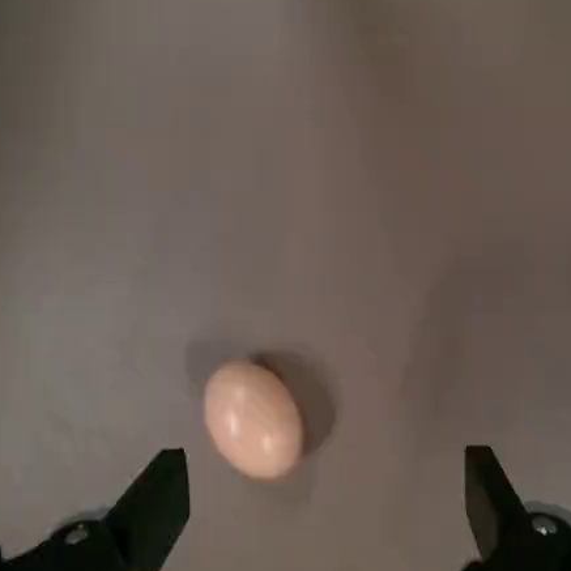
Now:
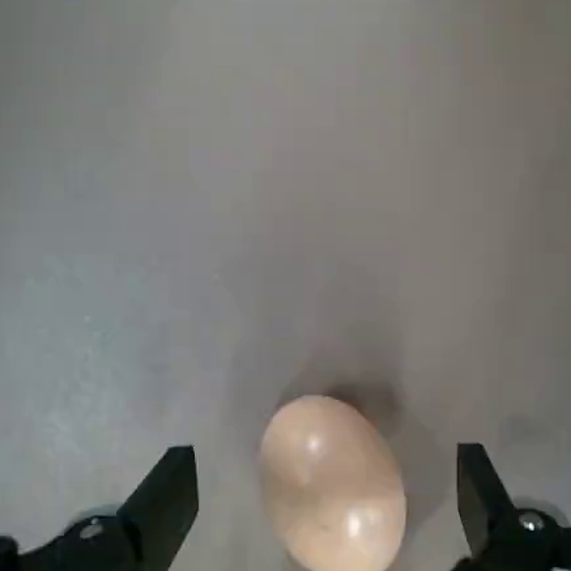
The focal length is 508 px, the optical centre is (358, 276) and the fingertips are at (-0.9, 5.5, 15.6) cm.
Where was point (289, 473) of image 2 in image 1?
[224, 414]
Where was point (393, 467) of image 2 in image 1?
[292, 405]
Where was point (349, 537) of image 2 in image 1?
[259, 450]
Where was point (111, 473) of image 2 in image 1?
[100, 438]
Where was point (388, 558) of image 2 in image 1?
[290, 462]
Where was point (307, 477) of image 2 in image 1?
[236, 416]
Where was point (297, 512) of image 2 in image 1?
[228, 435]
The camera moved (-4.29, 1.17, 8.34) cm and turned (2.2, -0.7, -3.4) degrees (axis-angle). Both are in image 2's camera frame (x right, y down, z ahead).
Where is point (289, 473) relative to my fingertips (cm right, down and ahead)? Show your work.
Match in image 1: (224, 414)
Lens distortion: small
Corrected for the turn = (224, 414) rotated by (-2.2, 0.7, 3.4) degrees = (221, 427)
Parallax in x = 221 − 289 = -68 px
Pixels from centre = 221 − 358 = -137 px
Depth = (focal length × move right − pixels from centre × move ahead) ÷ parallax = (508 × (-4.29) − (-137) × 8.34) ÷ (-68) = (-2179.32 − (-1142.58)) ÷ (-68) = -1036.74 ÷ (-68) = 15.2 cm
Right of the camera = (x − centre x) × depth ÷ focal length = (289 − 358) × 15.2 ÷ 508 = -2.1 cm
Down from the camera = (y − centre y) × depth ÷ focal length = (473 − 276) × 15.2 ÷ 508 = 5.9 cm
From the fingertips = (right, down, depth) − fingertips = (-2.1, 5.9, 15.2) − (-0.9, 5.5, 15.6) = (-1.2, 0.4, -0.4) cm
Is that point where the fingertips would close? yes
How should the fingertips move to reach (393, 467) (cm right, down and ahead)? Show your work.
Match in image 1: (292, 405)
Lens distortion: small
Corrected for the turn = (292, 405) rotated by (-2.2, 0.7, 3.4) degrees = (289, 422)
Parallax in x = 289 − 393 = -104 px
Pixels from centre = 289 − 358 = -69 px
Depth = (focal length × move right − pixels from centre × move ahead) ÷ parallax = (508 × (-4.29) − (-69) × 8.34) ÷ (-104) = (-2179.32 − (-575.46)) ÷ (-104) = -1603.86 ÷ (-104) = 15.4 cm
Right of the camera = (x − centre x) × depth ÷ focal length = (393 − 358) × 15.4 ÷ 508 = 1.1 cm
Down from the camera = (y − centre y) × depth ÷ focal length = (467 − 276) × 15.4 ÷ 508 = 5.8 cm
From the fingertips = (right, down, depth) − fingertips = (1.1, 5.8, 15.4) − (-0.9, 5.5, 15.6) = (2.0, 0.3, -0.2) cm
Is that point where the fingertips would close? yes
